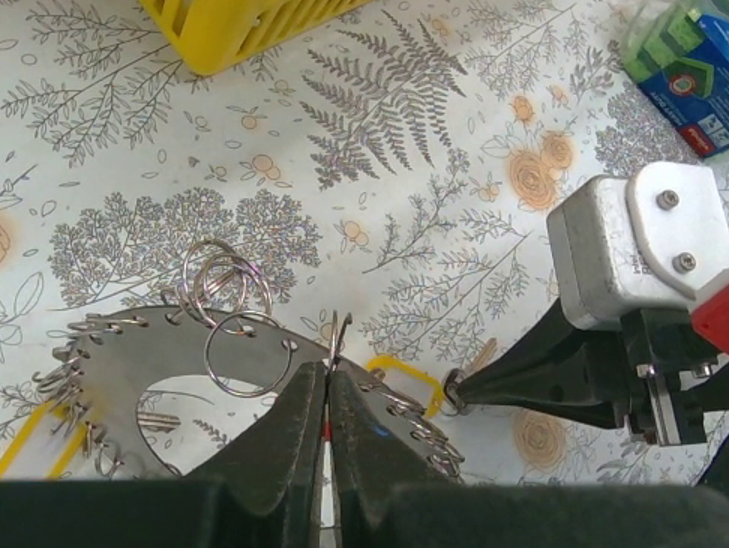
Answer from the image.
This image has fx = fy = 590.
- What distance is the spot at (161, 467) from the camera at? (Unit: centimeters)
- 24.0 cm
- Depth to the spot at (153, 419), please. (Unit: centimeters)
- 24.7 cm
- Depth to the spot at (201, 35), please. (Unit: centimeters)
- 27.2 cm
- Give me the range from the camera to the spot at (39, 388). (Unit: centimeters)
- 22.9 cm
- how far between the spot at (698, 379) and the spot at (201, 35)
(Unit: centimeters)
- 24.9 cm
